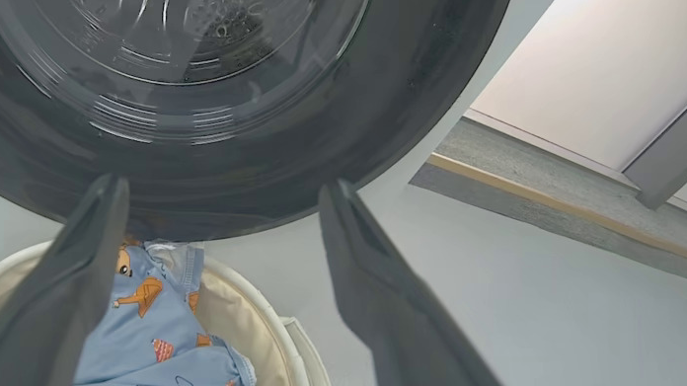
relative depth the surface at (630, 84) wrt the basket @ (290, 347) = 1.133 m
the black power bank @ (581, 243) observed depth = not in view
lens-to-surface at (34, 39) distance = 0.342 m
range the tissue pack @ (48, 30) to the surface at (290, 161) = tissue pack not visible
